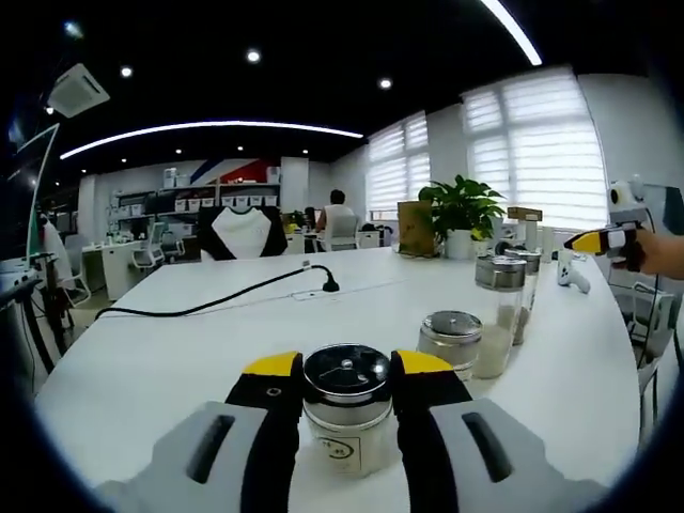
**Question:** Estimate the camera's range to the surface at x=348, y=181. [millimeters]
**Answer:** 4896 mm.

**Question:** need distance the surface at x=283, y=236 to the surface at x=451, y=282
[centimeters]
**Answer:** 87.5 cm.

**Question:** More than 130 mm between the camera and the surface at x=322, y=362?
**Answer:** No.

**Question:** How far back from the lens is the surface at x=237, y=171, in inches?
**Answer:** 174.6 in.

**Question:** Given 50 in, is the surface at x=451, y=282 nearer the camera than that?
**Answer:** Yes.

